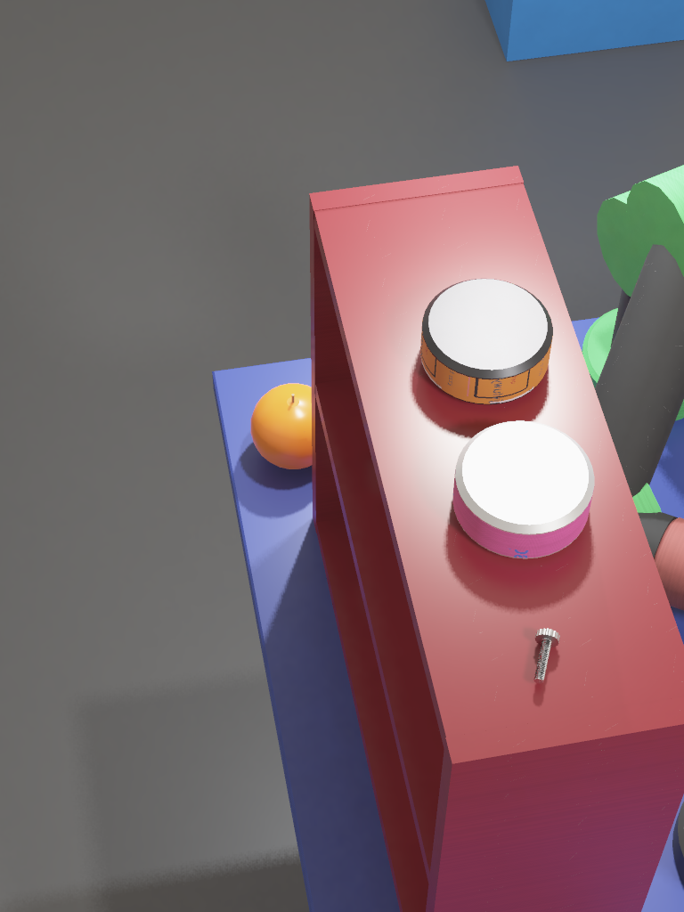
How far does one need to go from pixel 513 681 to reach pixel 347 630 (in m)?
0.48

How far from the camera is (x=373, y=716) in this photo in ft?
4.88

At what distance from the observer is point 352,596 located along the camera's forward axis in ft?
5.11

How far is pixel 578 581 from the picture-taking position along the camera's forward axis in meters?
1.10

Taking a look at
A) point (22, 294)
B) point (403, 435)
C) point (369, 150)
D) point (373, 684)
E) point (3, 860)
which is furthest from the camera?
point (369, 150)

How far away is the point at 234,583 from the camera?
235.7 cm

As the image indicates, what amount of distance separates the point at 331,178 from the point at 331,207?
1523 millimetres

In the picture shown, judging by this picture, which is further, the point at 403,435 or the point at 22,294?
the point at 22,294

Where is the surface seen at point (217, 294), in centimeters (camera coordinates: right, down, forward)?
(-18.1, -23.5, 264.8)

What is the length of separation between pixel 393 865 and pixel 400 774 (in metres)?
0.08

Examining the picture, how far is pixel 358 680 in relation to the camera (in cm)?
150.8

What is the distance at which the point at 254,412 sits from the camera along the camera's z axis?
1628 mm

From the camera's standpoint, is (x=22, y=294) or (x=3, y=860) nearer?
(x=3, y=860)

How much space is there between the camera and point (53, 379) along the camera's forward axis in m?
2.55

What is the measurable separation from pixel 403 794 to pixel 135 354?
125.5 centimetres

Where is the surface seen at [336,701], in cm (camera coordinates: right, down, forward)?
(-0.5, 20.4, 151.5)

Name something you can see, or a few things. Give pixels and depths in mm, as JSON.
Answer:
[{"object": "can", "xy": [523, 489], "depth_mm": 1101}]

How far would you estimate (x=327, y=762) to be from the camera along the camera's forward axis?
4.863ft
